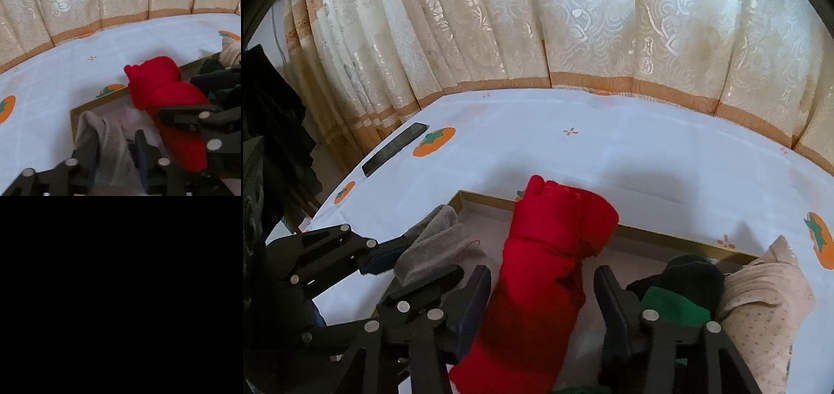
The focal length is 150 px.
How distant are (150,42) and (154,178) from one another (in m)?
0.30

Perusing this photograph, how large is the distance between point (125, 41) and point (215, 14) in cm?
43.8

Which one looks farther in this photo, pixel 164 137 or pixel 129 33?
pixel 129 33

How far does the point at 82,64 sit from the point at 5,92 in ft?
0.72

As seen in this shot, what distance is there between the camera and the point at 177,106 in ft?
0.34

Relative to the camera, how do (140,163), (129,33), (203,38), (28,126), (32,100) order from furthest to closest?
(129,33) > (203,38) > (32,100) > (28,126) > (140,163)

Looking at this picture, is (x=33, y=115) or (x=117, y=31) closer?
(x=33, y=115)

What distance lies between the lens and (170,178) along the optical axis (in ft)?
0.21

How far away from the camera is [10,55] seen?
1.147ft

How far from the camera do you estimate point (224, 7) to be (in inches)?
16.89

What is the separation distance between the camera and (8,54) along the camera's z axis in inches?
13.57

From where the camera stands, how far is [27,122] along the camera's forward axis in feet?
0.69

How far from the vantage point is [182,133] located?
0.11 metres

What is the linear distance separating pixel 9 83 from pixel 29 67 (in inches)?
3.04

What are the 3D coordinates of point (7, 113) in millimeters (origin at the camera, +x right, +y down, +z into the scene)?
(-234, 33, 232)

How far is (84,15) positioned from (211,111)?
0.41 meters

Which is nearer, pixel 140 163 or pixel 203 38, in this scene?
pixel 140 163

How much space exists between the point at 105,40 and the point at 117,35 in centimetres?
3.7

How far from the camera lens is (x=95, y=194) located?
0.12m

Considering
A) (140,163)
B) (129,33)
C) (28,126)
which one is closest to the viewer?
(140,163)

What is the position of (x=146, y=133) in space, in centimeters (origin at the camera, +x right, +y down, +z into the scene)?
(2.8, 3.9, 15.6)

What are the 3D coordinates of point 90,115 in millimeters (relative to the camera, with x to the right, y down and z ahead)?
(-27, 16, 128)

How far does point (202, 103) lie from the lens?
4.58 inches
